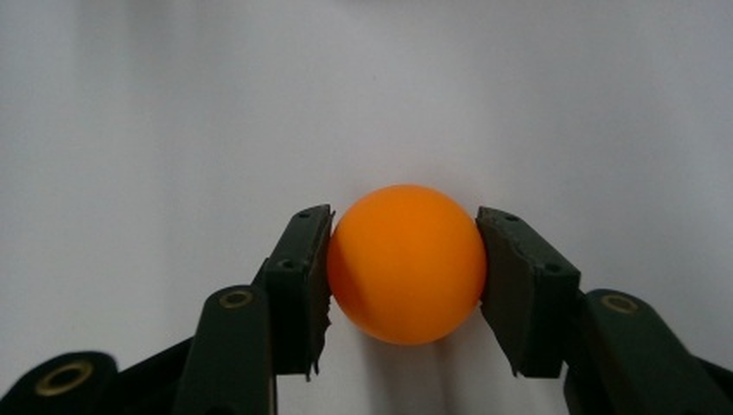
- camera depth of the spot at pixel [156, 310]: 122 mm
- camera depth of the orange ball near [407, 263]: 67 mm
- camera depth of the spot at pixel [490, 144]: 121 mm
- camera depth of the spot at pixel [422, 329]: 70 mm
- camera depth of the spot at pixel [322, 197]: 124 mm
